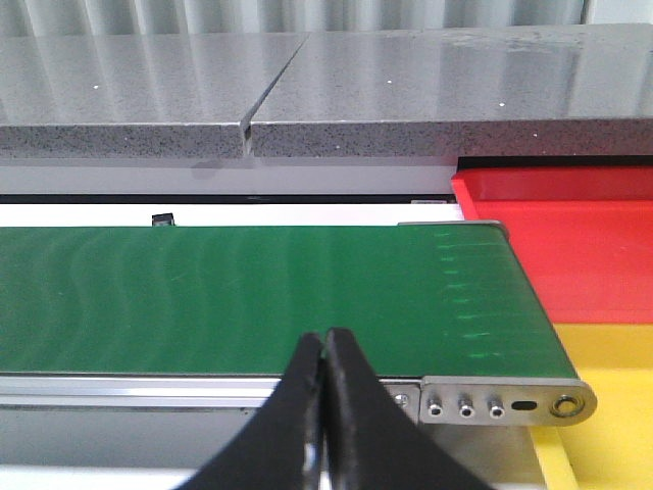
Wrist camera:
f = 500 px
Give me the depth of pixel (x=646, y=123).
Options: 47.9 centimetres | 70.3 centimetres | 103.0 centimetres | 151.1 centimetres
47.9 centimetres
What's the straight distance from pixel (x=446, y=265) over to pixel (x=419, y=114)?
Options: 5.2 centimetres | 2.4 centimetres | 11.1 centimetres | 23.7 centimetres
23.7 centimetres
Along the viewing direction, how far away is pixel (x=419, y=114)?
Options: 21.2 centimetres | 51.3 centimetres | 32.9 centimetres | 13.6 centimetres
51.3 centimetres
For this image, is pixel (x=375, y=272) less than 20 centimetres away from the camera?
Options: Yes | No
No
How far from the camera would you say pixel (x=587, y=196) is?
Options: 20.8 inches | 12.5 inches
20.8 inches
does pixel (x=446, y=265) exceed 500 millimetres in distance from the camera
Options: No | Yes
No
